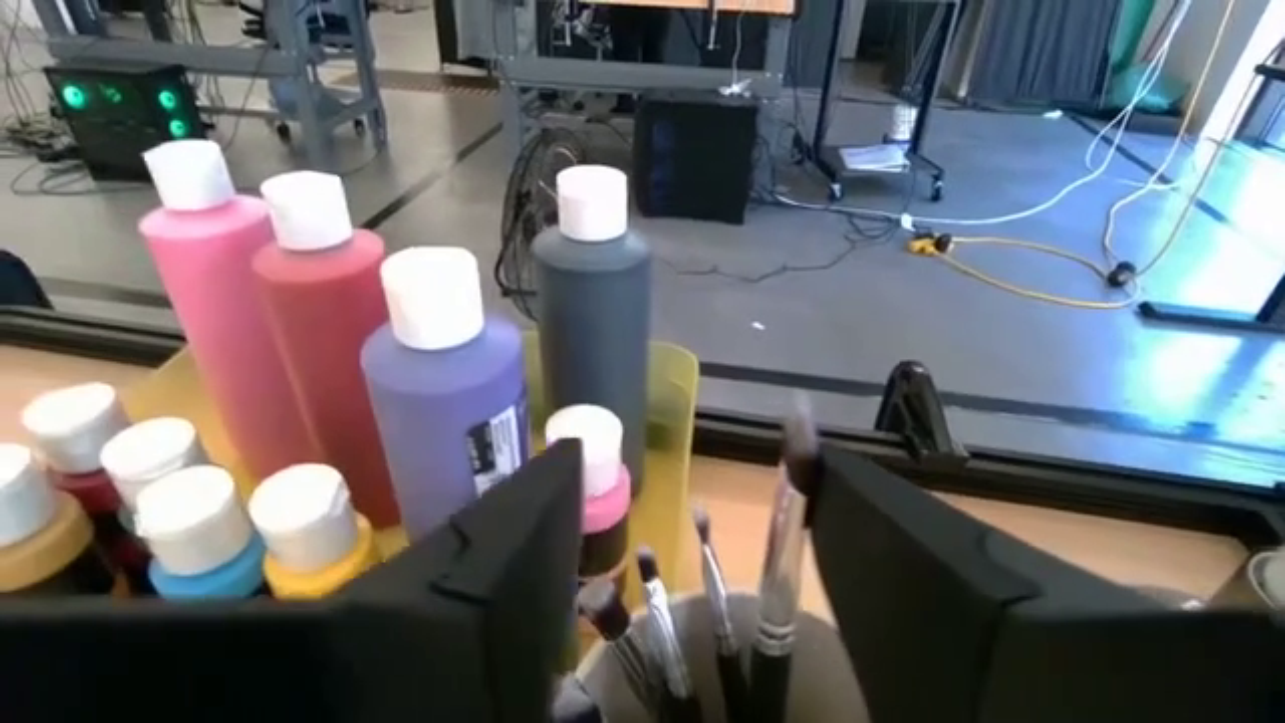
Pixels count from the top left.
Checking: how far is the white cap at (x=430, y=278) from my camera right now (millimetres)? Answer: 187 millimetres
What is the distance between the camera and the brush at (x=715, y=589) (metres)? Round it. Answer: 0.16 metres
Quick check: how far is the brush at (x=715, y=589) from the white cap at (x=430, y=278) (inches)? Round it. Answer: 5 inches
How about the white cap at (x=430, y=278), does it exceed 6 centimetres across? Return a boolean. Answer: false
